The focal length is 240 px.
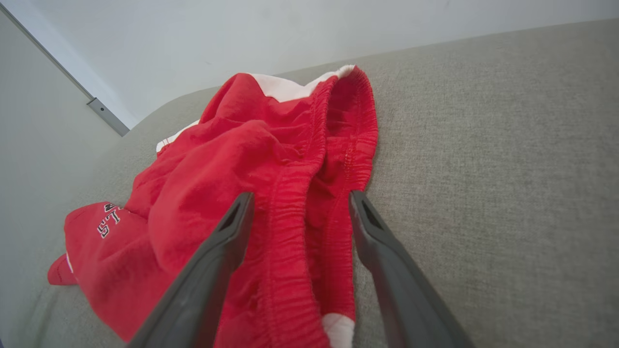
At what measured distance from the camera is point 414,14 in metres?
0.380

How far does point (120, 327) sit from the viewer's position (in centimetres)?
13.2

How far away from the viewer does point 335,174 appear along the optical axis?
0.150 m

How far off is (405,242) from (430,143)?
2.73 inches

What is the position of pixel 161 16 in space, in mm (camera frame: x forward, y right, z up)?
(562, -356, 384)

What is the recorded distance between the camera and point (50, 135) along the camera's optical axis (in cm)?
74.6

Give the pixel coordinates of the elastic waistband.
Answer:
(295, 218)

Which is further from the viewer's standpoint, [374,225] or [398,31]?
[398,31]

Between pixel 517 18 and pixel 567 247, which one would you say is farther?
pixel 517 18

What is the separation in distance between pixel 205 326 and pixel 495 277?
107 mm

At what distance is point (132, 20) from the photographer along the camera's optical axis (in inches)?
23.73

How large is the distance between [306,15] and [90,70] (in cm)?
89.5

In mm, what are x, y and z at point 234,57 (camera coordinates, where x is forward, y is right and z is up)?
(574, -178, 283)

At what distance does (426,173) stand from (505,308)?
0.233 feet

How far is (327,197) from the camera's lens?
0.144 meters

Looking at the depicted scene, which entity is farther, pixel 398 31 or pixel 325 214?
pixel 398 31

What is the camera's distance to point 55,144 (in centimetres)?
75.8

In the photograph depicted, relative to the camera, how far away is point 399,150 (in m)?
0.155
